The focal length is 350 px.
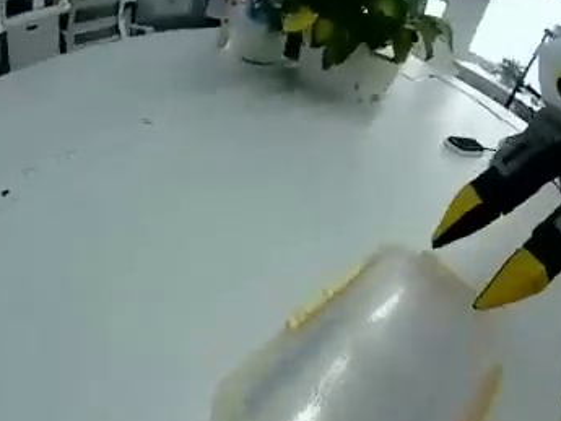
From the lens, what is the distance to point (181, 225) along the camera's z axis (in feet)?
0.998

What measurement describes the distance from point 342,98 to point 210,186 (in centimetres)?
39.3

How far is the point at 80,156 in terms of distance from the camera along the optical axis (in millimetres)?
367

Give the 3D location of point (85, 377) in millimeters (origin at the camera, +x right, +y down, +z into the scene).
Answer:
(-131, 102, 181)

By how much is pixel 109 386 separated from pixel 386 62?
2.072ft

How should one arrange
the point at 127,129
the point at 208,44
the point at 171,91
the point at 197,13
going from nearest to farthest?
1. the point at 127,129
2. the point at 171,91
3. the point at 208,44
4. the point at 197,13

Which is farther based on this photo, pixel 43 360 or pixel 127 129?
pixel 127 129

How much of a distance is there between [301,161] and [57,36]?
9.671 ft

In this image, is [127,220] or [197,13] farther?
[197,13]

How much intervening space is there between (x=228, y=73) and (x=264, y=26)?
16.3 centimetres

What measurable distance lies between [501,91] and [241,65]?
3039 mm

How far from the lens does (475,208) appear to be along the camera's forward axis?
19.9 cm

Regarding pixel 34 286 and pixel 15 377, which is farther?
pixel 34 286

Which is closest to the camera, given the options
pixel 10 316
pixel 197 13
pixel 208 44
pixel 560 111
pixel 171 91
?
pixel 560 111

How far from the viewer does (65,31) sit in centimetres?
222.5

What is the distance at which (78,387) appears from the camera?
0.175 meters

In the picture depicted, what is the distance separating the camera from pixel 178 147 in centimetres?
40.6

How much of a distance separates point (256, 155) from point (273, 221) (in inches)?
4.80

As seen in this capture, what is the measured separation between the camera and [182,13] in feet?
7.161

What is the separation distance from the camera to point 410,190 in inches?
17.10

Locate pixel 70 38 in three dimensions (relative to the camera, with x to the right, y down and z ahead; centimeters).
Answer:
(-175.9, -160.0, 230.0)

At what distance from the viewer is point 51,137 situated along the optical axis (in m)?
0.398

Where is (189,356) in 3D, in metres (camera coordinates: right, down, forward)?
(-0.062, 0.095, 0.209)
